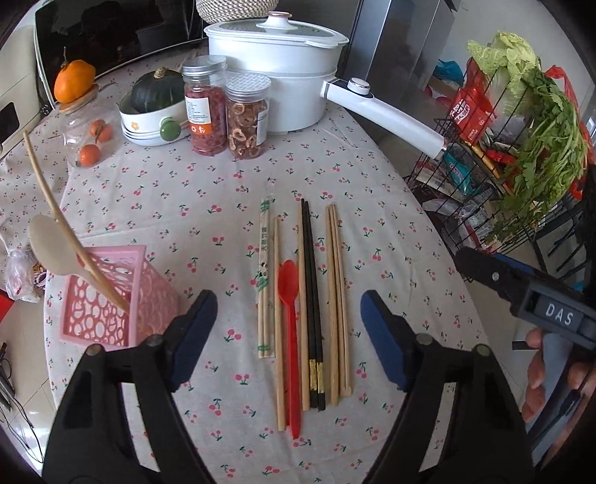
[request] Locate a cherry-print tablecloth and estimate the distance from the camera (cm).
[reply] column 179, row 209, 27cm
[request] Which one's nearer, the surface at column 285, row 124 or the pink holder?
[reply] pink holder
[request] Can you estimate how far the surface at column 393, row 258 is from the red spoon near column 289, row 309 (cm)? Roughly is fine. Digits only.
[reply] 15
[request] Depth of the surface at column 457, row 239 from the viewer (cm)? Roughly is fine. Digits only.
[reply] 40
